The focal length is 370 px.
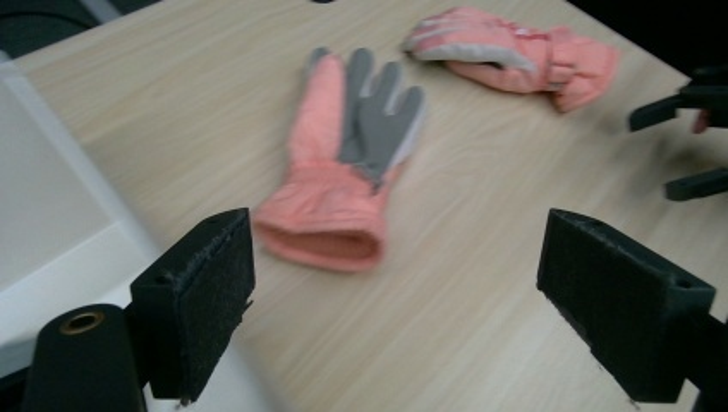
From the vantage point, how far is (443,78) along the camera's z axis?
0.394 metres

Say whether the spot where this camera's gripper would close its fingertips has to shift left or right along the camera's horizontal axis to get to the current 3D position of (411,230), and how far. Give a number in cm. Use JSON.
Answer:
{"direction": "right", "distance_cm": 2.9}

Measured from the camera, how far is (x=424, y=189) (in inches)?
12.91

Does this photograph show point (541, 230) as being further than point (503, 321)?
Yes

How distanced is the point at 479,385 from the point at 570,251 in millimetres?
210

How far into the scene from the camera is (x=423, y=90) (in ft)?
1.145

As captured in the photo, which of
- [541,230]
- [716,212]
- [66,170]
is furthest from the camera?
[716,212]

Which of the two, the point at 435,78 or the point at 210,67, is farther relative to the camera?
the point at 435,78

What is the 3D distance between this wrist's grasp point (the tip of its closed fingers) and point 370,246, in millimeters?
151

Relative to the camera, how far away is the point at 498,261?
305 millimetres

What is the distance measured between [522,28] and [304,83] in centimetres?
23.8

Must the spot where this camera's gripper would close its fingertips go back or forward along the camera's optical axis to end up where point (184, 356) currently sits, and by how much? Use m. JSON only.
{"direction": "back", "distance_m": 0.047}

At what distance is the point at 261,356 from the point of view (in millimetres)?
252

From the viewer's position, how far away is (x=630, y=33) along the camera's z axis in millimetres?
536

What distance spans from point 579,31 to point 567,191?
244 millimetres

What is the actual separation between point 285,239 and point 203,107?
0.161m

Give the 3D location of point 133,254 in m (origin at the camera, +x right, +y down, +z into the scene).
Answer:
(-0.169, 0.035, 0.270)

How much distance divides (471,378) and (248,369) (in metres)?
0.154

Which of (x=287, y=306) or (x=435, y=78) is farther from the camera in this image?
(x=435, y=78)

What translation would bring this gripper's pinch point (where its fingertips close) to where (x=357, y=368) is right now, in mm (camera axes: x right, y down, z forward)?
(-14, 104, 142)

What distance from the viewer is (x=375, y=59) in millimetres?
394

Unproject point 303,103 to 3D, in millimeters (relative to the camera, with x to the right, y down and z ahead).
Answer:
(-48, -81, 294)

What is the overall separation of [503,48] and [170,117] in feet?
1.034

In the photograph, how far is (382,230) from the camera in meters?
0.253

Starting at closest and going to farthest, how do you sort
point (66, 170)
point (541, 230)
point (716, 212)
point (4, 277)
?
point (66, 170) → point (4, 277) → point (541, 230) → point (716, 212)

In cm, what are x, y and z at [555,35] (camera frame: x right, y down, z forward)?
(19.6, -17.5, 37.9)

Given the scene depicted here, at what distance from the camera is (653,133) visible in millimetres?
393
